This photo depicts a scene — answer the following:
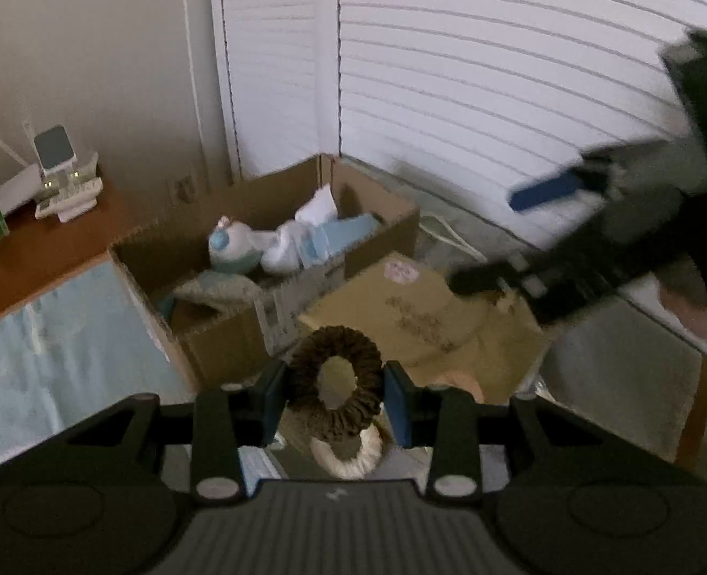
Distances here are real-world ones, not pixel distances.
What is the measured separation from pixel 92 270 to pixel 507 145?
45.7 centimetres

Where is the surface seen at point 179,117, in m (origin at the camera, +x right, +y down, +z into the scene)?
(-0.417, -0.408, 0.849)

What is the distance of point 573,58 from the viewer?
0.928 ft

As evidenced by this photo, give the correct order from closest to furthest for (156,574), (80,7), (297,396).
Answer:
(156,574), (297,396), (80,7)

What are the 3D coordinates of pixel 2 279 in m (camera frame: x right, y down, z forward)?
(-0.519, -0.007, 0.434)

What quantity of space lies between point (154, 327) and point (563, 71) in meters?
0.404

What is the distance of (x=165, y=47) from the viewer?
0.724m

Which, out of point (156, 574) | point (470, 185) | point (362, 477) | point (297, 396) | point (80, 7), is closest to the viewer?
point (156, 574)

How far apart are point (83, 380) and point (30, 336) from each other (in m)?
0.097

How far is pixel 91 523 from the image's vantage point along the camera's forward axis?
1.67 inches

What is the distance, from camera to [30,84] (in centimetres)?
54.7

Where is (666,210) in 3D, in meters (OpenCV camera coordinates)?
(0.118, -0.027, 0.117)

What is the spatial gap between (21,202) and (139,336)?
53.4cm

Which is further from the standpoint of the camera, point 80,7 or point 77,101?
point 77,101

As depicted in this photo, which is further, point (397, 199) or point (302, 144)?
point (302, 144)

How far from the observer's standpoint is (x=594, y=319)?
32.1cm

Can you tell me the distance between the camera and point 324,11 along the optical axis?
457mm

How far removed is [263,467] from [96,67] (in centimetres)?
86.8

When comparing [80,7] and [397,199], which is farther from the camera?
[80,7]

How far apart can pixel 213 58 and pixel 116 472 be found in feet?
3.206

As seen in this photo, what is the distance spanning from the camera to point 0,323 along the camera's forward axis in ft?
0.984

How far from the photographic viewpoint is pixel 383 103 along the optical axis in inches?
19.01

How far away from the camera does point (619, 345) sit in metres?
0.298
